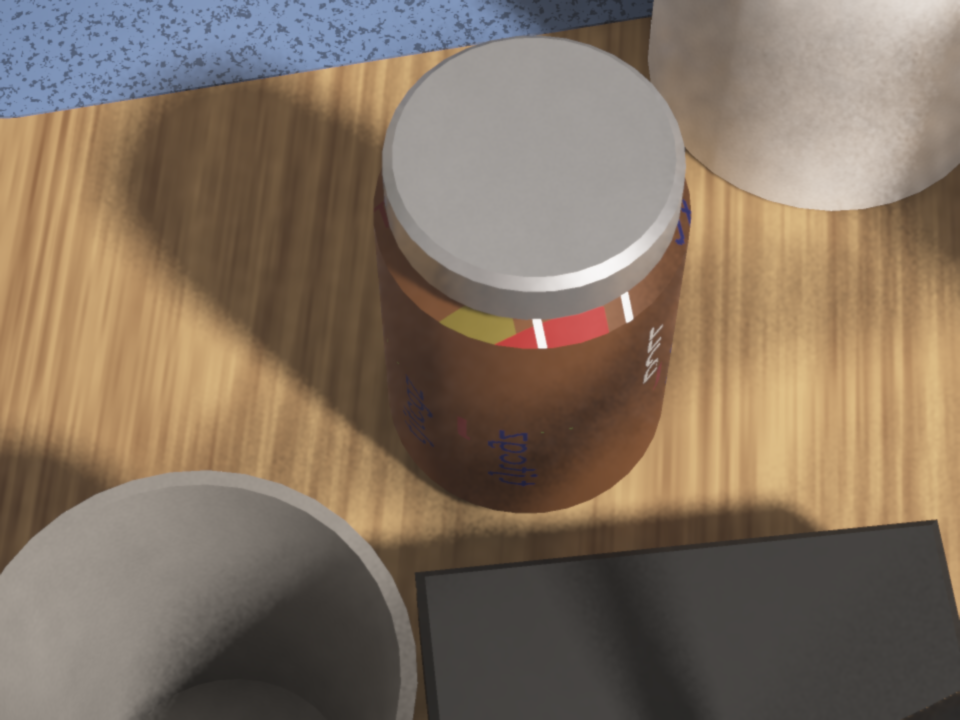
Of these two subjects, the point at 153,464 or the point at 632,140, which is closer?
the point at 632,140

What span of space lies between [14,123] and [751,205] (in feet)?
0.612

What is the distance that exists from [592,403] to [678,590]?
0.042 metres

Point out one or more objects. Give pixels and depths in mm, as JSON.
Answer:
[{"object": "jar", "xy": [530, 270], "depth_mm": 417}]

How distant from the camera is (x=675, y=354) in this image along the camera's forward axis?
1.735 feet

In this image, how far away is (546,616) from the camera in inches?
17.80

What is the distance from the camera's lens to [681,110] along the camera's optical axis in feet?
1.789

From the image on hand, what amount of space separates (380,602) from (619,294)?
0.246ft

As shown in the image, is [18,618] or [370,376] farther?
[370,376]

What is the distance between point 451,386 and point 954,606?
113 mm

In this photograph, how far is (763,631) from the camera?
1.478ft

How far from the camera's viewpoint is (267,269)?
54.0cm

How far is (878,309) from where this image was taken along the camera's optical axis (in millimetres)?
534

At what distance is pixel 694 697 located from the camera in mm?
444

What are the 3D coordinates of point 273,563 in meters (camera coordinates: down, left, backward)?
(0.041, 0.041, -0.445)

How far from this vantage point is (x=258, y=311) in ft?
1.754

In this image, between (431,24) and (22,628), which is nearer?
(22,628)

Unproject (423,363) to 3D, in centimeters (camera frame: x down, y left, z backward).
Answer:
(0.1, 1.2, -45.7)
